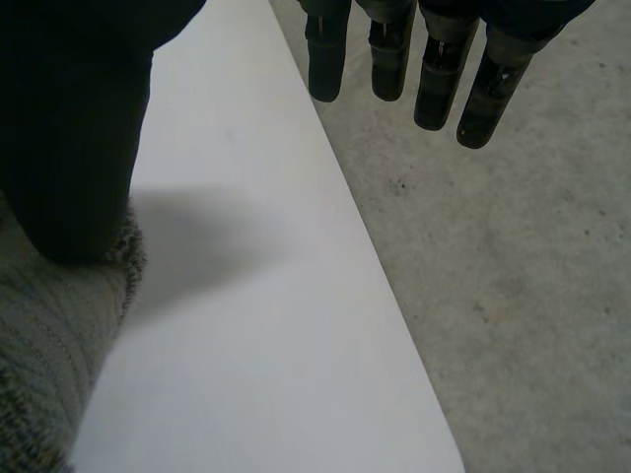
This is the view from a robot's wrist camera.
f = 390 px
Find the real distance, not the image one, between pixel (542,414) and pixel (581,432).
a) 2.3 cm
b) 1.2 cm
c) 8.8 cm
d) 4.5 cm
d
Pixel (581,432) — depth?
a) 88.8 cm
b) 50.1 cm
b
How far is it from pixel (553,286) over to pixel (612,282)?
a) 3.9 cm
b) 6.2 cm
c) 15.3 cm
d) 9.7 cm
b
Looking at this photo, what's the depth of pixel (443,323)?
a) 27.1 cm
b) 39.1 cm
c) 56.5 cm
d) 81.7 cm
c
